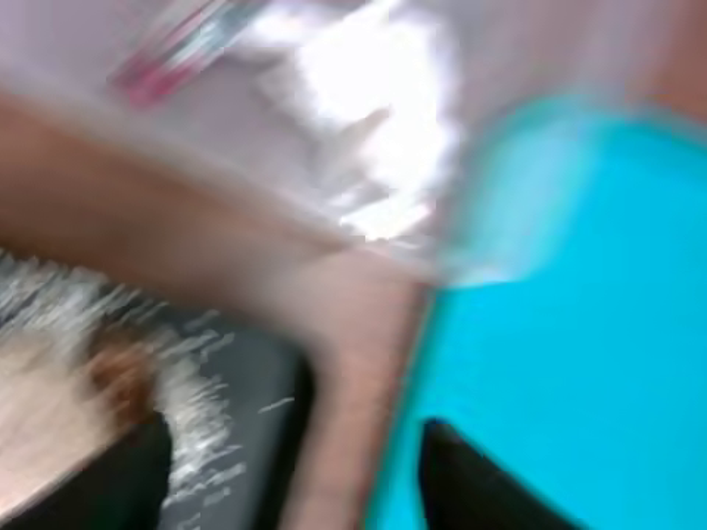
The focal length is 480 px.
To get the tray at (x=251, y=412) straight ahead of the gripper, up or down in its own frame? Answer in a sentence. In the gripper frame, the vertical direction toward the tray at (x=251, y=412) is down.
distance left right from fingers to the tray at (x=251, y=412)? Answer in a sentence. Measured left/right from the fingertips, the tray at (x=251, y=412) sits 2.3 centimetres left.
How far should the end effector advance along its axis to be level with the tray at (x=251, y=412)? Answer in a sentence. The remaining forward travel before the fingers are even with the tray at (x=251, y=412) is 11.8 centimetres.
